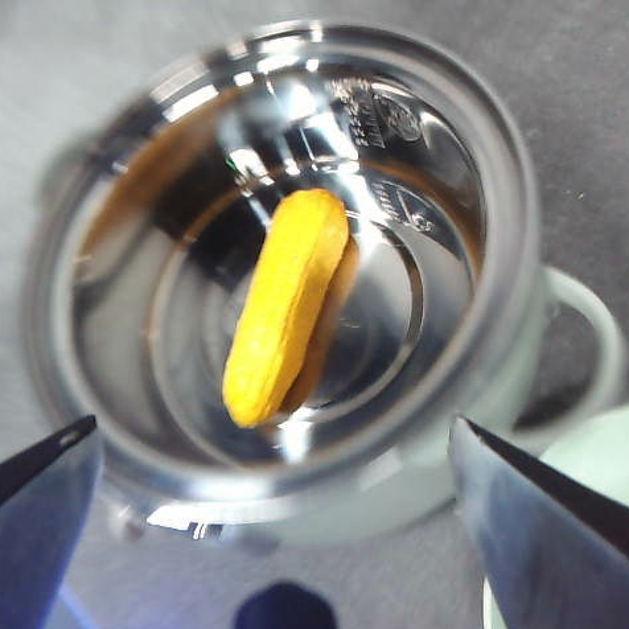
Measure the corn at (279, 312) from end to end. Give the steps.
Physical span ≈ 12.8 cm
Edges: (240, 426), (323, 190)
Span in pixels = √((323 − 240)² + (426 − 190)²) = 250 px
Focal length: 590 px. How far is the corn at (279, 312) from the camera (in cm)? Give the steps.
Distance from the camera = focal length × physical span ÷ span in pixels = 590 × 12.8 ÷ 250 = 30.2 cm
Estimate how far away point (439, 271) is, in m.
0.310
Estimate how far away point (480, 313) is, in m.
0.214
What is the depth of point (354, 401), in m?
0.312
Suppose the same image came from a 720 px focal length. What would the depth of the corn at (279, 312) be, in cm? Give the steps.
Distance from the camera = focal length × physical span ÷ span in pixels = 720 × 12.8 ÷ 250 = 36.9 cm
